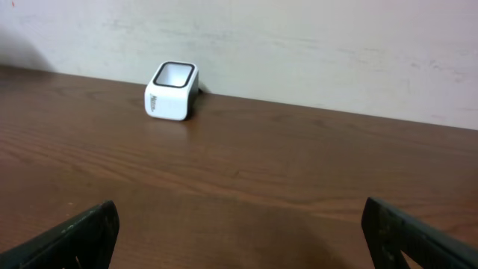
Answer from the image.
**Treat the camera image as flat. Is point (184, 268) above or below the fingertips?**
below

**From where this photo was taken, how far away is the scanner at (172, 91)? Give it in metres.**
0.457 metres

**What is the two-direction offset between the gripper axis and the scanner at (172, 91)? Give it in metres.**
left: 0.125 metres / down: 0.047 metres

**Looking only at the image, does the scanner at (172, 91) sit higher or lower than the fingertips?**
higher

